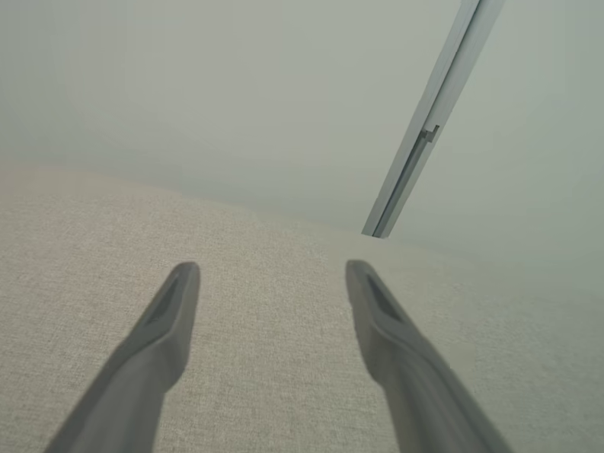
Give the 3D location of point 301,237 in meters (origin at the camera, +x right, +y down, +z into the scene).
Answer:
(-0.002, 0.013, 0.424)

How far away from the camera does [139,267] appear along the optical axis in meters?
0.283

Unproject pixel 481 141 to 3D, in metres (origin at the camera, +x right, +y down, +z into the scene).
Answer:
(0.361, -0.172, 0.783)

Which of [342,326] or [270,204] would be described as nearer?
[342,326]

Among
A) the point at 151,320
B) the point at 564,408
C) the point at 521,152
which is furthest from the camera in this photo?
the point at 521,152

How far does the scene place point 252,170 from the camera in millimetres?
729

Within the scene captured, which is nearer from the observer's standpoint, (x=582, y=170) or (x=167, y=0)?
(x=167, y=0)

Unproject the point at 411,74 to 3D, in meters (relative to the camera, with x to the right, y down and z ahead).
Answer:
(0.196, -0.274, 0.700)

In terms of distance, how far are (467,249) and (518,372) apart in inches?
24.45

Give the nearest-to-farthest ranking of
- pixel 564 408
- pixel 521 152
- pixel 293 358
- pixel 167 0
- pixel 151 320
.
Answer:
1. pixel 151 320
2. pixel 293 358
3. pixel 564 408
4. pixel 167 0
5. pixel 521 152

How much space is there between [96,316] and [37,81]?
0.564 meters

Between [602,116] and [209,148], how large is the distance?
790 millimetres

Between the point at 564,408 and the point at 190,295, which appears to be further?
the point at 564,408

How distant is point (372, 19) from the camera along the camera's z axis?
647 mm

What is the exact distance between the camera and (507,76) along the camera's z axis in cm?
73.1

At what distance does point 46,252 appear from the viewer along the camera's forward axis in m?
0.266

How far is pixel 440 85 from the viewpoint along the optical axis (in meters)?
0.726

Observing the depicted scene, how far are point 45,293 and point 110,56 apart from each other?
0.511 m

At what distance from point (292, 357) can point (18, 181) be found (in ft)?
1.064

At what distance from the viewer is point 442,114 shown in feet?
2.463

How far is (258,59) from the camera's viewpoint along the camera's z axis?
64.4cm

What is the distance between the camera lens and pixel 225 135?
68.9cm

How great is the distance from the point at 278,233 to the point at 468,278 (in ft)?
0.803
